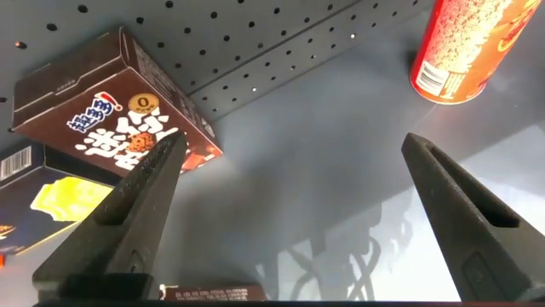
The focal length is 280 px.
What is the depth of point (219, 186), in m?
0.289
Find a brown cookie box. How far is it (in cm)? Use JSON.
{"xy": [99, 103], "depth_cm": 18.8}
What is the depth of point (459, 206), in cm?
8.5
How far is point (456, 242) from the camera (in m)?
0.086
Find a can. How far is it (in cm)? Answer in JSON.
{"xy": [473, 30], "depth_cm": 18.8}
